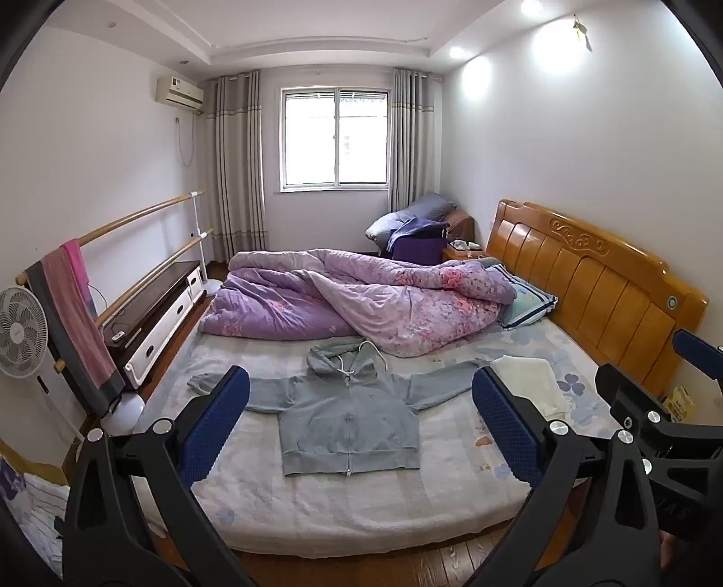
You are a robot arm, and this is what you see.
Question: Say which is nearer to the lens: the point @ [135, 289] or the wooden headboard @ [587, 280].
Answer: the wooden headboard

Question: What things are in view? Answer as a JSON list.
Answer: ["bed", "wooden headboard", "hoodie", "floral quilt", "pillows", "window", "curtains", "air conditioner", "fan", "low cabinet", "wooden rails", "ceiling lights", "gripper"]

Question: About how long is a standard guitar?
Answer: A standard full-size guitar is about one metre long.

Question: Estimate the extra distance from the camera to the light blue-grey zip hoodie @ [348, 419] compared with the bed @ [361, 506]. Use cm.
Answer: 25.9 centimeters

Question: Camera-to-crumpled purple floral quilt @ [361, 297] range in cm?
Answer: 136.4 centimeters

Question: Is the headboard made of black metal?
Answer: No, it's brown wood.

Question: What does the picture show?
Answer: A robot's gripper is in front of a bed with clothing and bedding on it, in a bright bedroom with a window.

